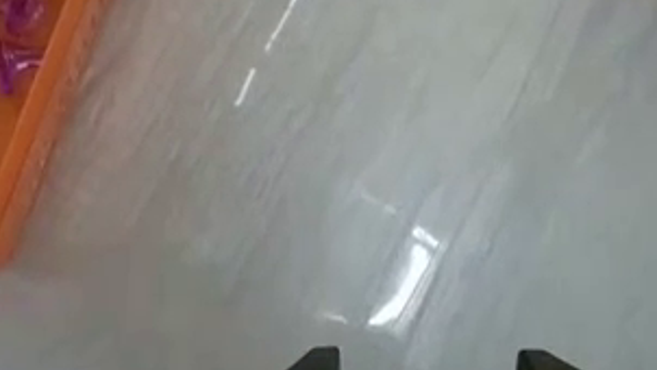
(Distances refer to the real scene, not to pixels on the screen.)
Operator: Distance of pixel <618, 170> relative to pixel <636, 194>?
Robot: roughly 1.1 centimeters
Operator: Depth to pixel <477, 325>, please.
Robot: roughly 24.6 centimeters
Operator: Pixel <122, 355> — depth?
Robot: roughly 23.0 centimeters
